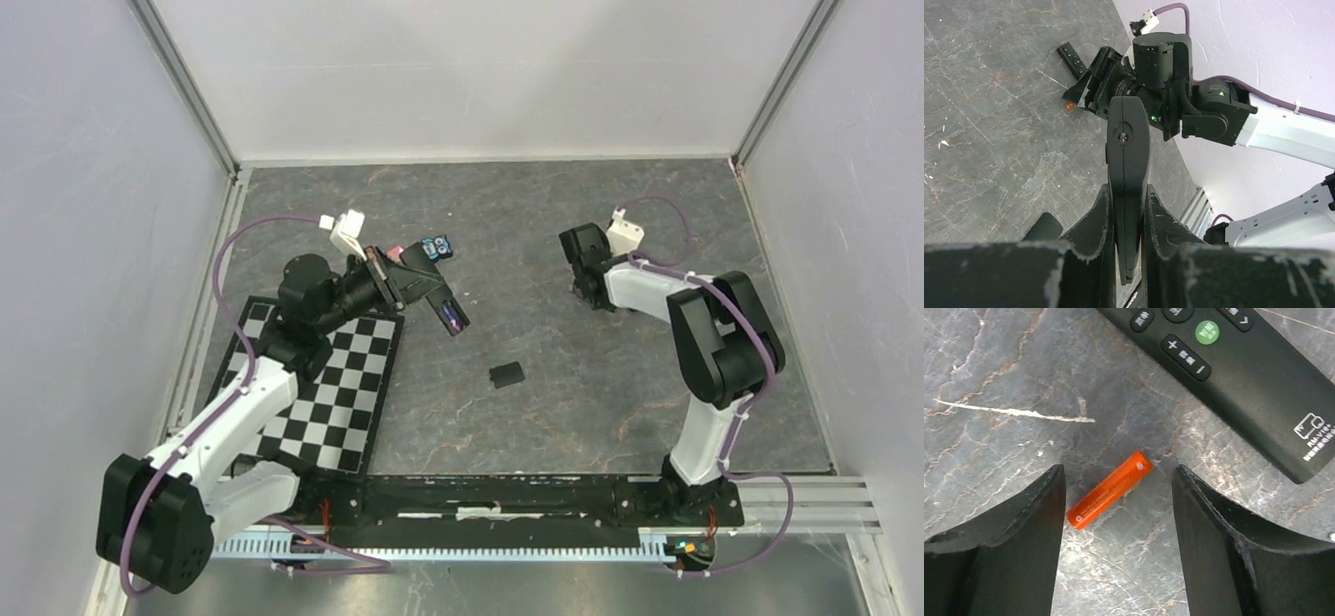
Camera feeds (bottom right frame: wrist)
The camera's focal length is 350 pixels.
The distance from the fingertips to the orange-red battery at (1109, 490) is one centimetre.
